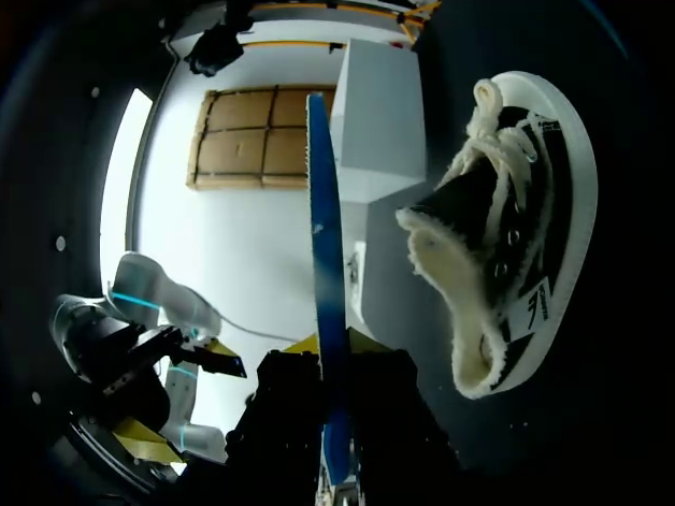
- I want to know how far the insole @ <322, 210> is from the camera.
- 79 millimetres
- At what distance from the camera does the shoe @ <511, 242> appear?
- 88 millimetres
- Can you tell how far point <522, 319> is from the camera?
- 95 millimetres
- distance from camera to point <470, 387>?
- 137 millimetres
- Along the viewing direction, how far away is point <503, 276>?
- 90 millimetres
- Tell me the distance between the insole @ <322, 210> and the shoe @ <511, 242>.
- 91 millimetres
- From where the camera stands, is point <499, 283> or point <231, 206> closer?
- point <499, 283>
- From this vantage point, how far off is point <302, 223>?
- 1532 millimetres
